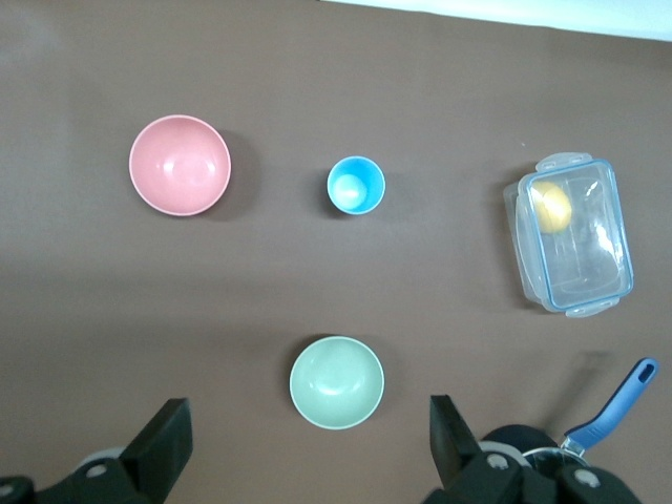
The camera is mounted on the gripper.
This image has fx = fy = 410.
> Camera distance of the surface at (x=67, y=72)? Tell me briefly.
The surface at (x=67, y=72) sits about 579 millimeters away.
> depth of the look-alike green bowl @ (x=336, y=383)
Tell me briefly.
I'd estimate 625 millimeters.
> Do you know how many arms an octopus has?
Eight arms
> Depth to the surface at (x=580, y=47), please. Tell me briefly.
Around 635 millimeters.
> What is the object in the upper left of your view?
It is a pink bowl.
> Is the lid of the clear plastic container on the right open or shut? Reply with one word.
Shut
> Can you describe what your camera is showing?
I see a pink bowl, a small blue cup, a light green bowl and a clear lidded container with a round yellow object inside on a brownish-grey surface, with a blue-handled item near my dark gripper fingers at the bottom.
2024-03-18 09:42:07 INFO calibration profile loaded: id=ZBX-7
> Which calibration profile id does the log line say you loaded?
The loaded calibration profile id is ZBX-7.
